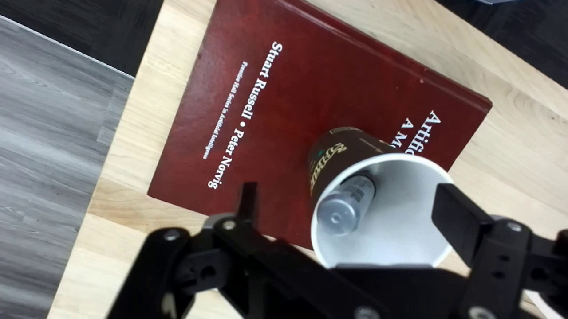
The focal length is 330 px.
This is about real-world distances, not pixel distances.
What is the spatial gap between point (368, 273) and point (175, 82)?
0.246 meters

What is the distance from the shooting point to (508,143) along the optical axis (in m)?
0.335

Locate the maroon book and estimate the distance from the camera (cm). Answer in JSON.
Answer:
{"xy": [301, 98], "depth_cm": 26.3}

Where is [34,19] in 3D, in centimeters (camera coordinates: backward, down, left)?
(-100.2, -43.5, 77.0)

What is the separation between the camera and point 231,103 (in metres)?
0.259

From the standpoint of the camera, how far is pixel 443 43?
29.4 cm

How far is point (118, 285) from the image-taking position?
350mm

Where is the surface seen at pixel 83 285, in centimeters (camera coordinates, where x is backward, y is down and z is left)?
(-34.5, 13.2, 21.4)

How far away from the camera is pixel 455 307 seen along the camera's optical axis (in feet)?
0.244

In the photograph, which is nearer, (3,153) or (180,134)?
(180,134)

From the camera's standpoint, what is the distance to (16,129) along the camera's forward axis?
111.5 cm

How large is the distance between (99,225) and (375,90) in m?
0.291

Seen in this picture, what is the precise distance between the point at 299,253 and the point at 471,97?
25.1 cm

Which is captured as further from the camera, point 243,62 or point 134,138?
point 134,138

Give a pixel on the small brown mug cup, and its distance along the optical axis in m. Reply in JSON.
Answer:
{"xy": [348, 153], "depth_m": 0.200}

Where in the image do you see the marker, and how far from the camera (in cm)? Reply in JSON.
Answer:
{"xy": [341, 212], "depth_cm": 15.4}

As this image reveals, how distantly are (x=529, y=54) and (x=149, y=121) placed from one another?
1399mm

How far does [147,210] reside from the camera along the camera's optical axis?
32.3 cm

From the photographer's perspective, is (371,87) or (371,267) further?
(371,87)

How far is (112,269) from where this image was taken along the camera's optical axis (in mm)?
342
